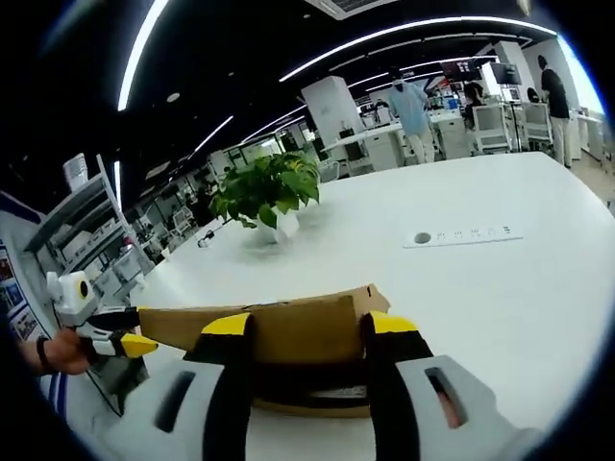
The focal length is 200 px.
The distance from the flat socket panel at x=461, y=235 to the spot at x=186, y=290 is 88.6 cm.
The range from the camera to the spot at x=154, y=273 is 108.6 cm.
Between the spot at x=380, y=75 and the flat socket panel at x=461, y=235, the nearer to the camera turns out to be the flat socket panel at x=461, y=235.
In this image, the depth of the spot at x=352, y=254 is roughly 47.0 cm.
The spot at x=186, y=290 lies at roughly 65.5 cm from the camera.
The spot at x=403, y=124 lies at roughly 216.4 cm from the camera.
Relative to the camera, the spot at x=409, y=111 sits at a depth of 195.6 cm.
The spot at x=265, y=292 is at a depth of 47.2 cm.
